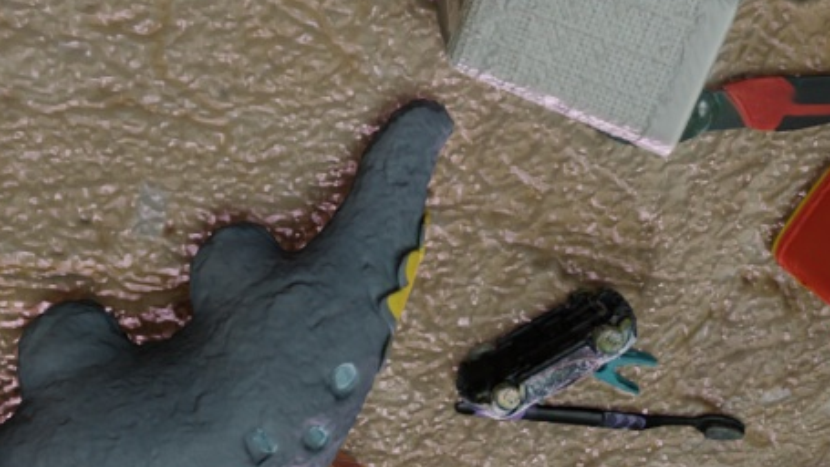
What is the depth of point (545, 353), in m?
0.899
